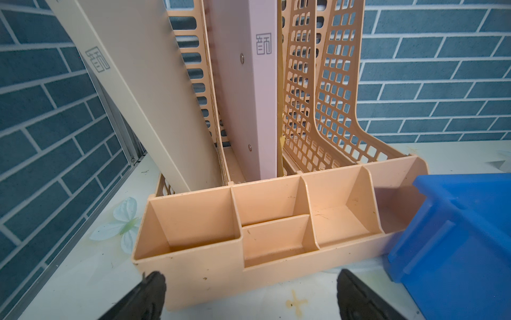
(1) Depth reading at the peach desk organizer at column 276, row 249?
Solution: ~21.6 centimeters
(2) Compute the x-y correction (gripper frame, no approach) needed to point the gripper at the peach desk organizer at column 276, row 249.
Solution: right: 3.2 centimeters and down: 8.7 centimeters
